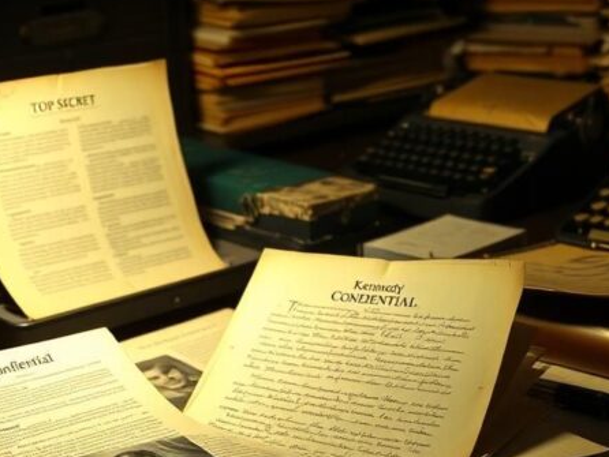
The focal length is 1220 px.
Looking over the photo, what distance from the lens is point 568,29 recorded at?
1.89 metres

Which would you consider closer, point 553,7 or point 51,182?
point 51,182

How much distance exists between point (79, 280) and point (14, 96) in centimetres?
21

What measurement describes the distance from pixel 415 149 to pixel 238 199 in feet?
1.15

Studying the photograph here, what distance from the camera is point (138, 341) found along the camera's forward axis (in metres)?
1.25

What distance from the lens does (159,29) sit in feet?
6.23

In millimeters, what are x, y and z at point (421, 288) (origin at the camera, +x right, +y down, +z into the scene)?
(99, 51, 1040)

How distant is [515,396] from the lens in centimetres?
97

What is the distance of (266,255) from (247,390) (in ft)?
0.52

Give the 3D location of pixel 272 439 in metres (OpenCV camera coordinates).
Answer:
(-0.03, 0.17, 0.97)

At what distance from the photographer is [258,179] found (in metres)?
1.48

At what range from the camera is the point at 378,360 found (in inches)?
39.5

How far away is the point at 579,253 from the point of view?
1367mm

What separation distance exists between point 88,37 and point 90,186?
22.7 inches

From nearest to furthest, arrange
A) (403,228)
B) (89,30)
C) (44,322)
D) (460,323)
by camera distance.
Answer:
1. (460,323)
2. (44,322)
3. (403,228)
4. (89,30)

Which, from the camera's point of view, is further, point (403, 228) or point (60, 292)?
point (403, 228)

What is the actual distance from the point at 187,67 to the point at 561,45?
58 centimetres

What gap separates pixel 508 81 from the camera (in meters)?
1.86

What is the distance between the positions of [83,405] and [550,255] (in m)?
0.59

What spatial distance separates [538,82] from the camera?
5.98ft

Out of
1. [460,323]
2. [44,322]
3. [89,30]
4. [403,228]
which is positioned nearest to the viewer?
[460,323]

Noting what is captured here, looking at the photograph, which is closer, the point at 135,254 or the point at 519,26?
the point at 135,254

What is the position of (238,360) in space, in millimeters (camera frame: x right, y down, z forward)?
(-58, 117, 1072)
